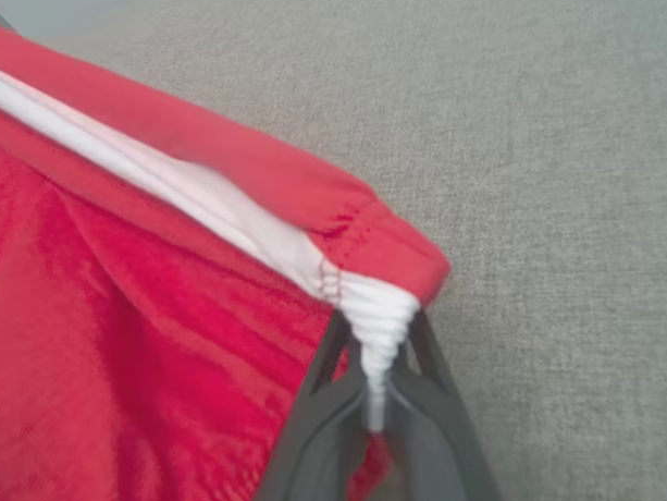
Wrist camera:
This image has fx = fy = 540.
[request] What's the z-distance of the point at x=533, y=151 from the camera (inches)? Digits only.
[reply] 5.9
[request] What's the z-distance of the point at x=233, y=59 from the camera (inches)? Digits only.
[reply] 10.0
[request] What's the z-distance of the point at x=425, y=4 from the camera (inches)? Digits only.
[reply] 8.4
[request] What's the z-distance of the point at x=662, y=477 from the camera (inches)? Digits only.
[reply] 3.9
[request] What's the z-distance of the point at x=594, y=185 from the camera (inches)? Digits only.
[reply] 5.3
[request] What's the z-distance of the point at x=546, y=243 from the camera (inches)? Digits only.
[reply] 5.2
